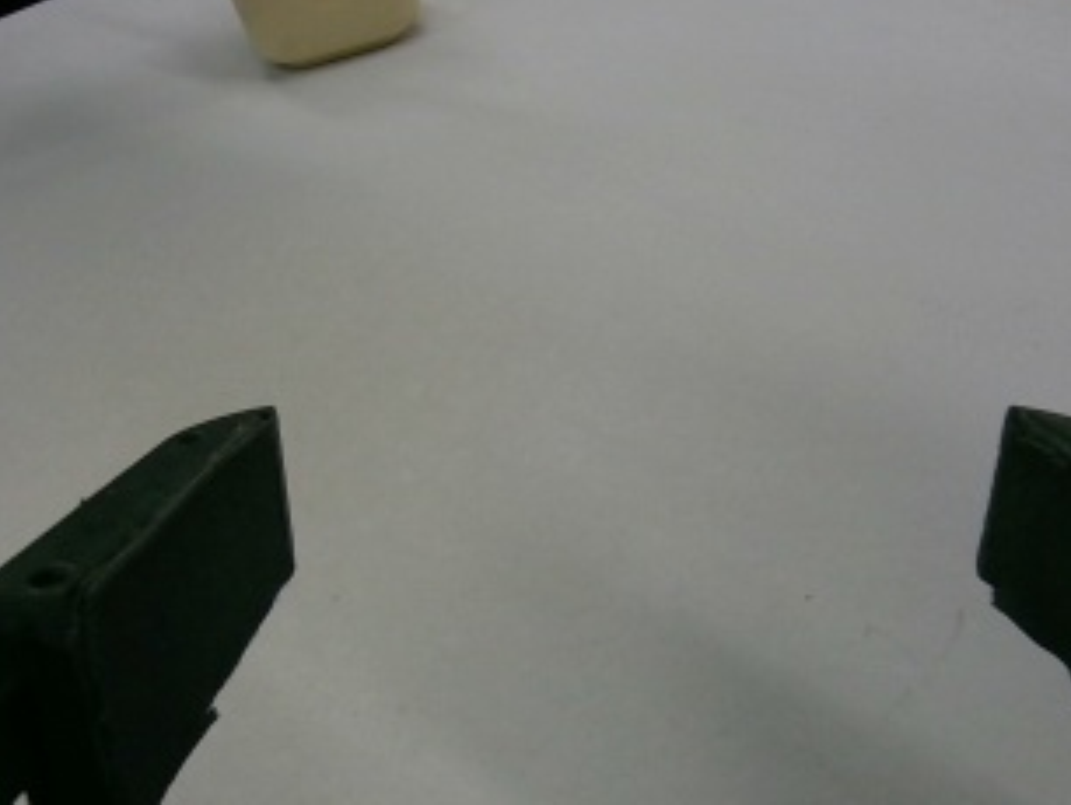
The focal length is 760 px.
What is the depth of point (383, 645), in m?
0.152
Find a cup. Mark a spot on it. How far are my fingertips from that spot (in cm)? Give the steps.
Where the fingertips would meet: pixel (625, 428), depth ≈ 11.2 cm
Cup: pixel (316, 12), depth ≈ 33.7 cm
Ahead = object depth − fingertip depth = 33.7 − 11.2 = 22.5 cm
Right of the fingertips ≈ -12.0 cm
Down from the fingertips ≈ -17.2 cm
Distance = √(ahead² + right² + down²) = √(22.5² + (-12.0)² + (-17.2)²) = 30.8 cm
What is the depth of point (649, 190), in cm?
24.9
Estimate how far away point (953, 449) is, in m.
0.166
